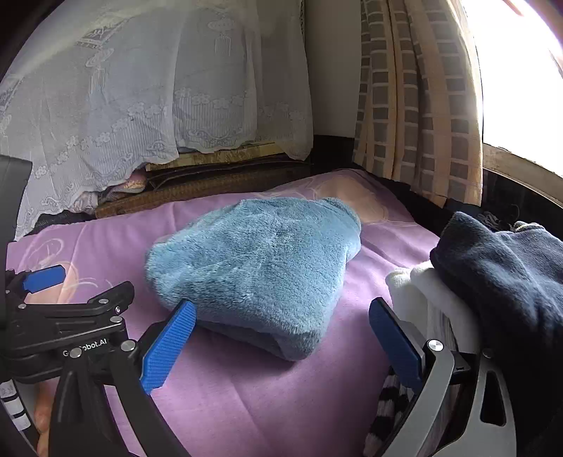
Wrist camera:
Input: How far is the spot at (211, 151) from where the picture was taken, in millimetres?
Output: about 540 mm
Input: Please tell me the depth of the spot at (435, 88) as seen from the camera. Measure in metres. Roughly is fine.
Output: about 0.27 m
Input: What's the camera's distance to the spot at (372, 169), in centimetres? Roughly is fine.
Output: about 47 cm
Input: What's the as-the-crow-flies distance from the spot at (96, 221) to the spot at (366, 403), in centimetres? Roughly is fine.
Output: about 57 cm
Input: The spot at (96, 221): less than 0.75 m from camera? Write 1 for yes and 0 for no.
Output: 1
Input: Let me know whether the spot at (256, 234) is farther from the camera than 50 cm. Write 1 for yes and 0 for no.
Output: 0
